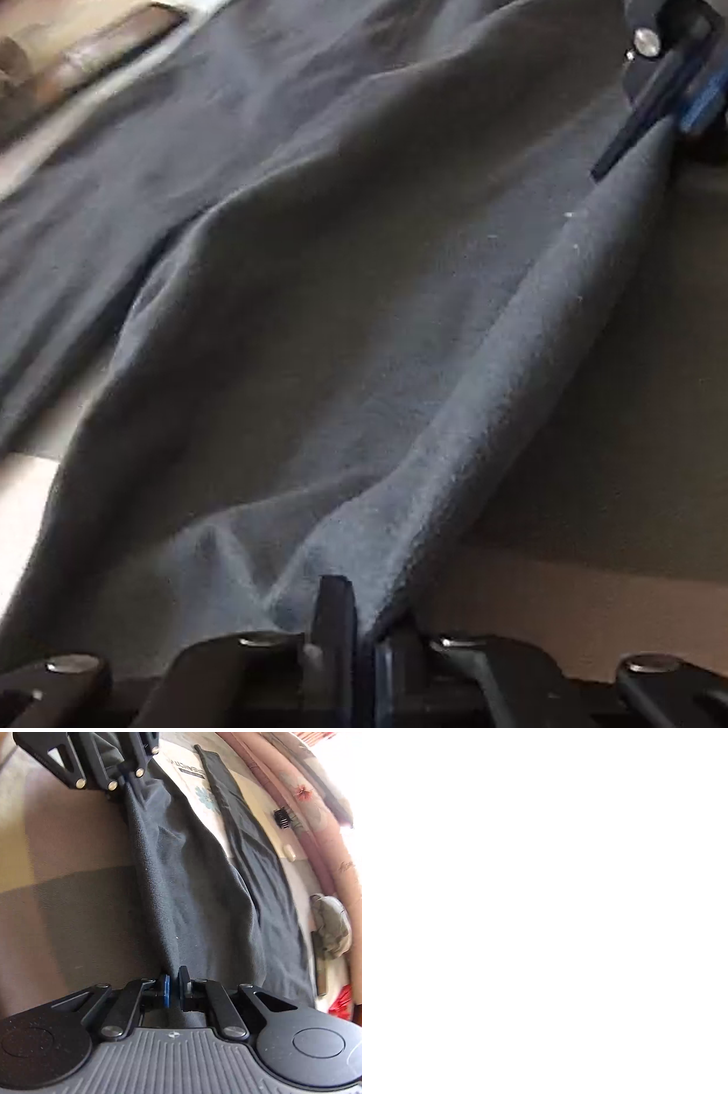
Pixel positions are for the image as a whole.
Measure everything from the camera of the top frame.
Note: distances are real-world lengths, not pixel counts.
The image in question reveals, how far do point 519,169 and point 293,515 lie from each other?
0.14 meters

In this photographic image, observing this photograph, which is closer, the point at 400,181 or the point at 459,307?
the point at 459,307

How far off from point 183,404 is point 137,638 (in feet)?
0.24

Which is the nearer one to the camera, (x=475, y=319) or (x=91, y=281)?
(x=475, y=319)

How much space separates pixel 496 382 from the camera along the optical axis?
15.7cm

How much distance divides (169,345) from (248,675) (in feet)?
0.54

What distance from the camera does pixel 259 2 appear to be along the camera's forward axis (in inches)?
18.93

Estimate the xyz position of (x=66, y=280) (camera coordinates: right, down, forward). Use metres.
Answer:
(-0.127, -0.036, 0.355)

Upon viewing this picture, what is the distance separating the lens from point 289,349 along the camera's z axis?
0.26 metres

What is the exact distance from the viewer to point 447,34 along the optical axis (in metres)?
0.36

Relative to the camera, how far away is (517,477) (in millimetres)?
207

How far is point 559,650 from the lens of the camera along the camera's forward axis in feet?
0.57

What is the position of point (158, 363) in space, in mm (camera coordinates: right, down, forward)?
(-59, 0, 246)

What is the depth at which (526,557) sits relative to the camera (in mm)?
192

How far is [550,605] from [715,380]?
7.2 centimetres

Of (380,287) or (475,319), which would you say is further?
(380,287)

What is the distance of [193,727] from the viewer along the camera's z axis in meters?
0.08

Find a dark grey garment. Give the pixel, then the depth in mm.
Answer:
(259, 212), 268 mm
